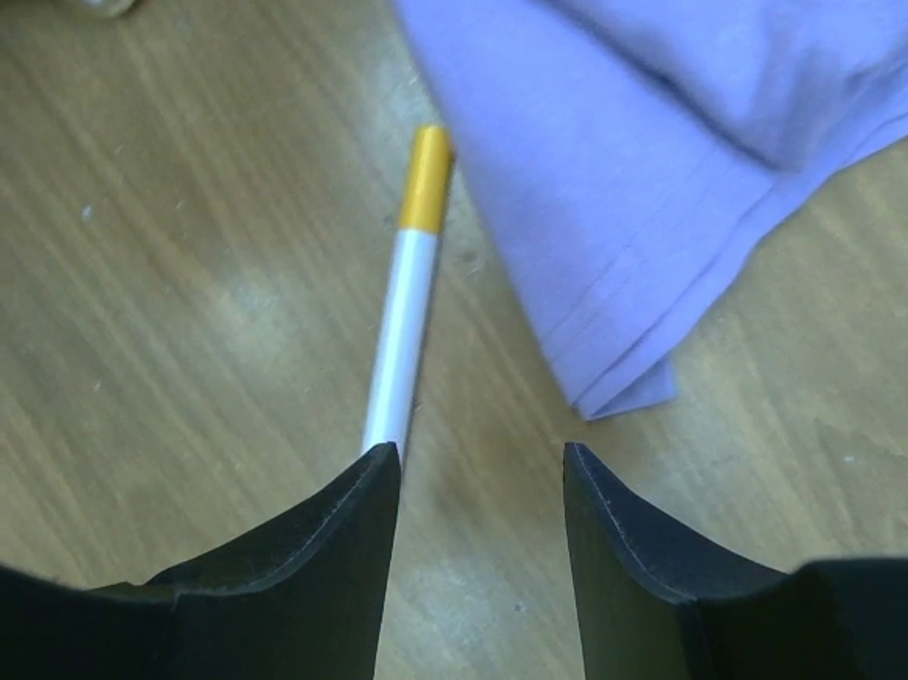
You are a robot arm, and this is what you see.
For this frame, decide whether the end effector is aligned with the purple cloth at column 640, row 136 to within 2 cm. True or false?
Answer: False.
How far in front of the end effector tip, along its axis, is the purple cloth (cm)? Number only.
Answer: 7.3
